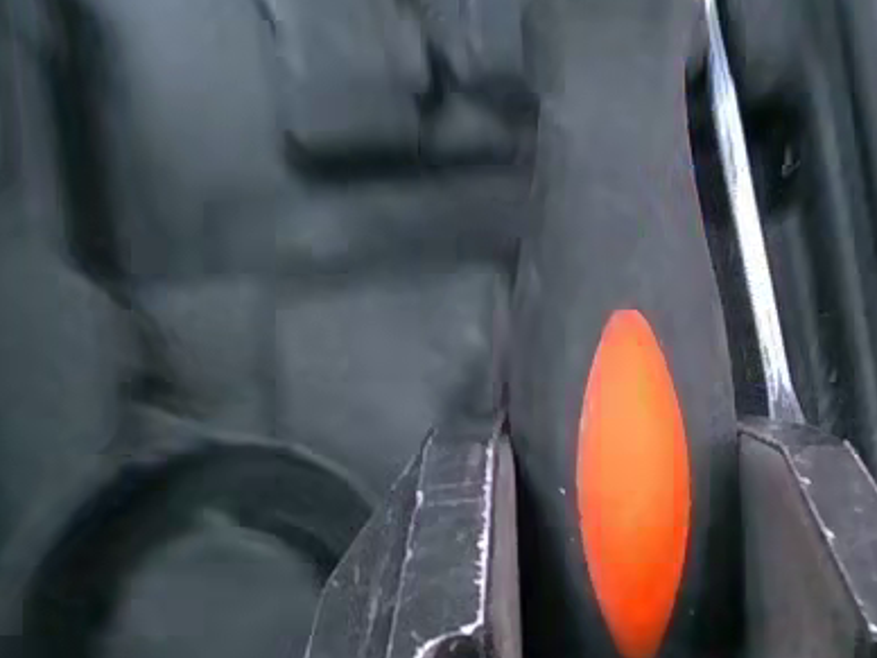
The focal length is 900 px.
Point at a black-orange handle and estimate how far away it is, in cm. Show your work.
Position in the image: (622, 396)
Edge pixels: (514, 321), (722, 309)
Apparent span = sqrt((722 - 514)^2 + (321 - 309)^2) = 208 px
True span ≈ 2.0 cm
Depth = focal length * true span / apparent span = 900 * 2.0 / 208 = 8.7 cm
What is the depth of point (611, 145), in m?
0.084
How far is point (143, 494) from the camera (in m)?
0.123
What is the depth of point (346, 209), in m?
0.133
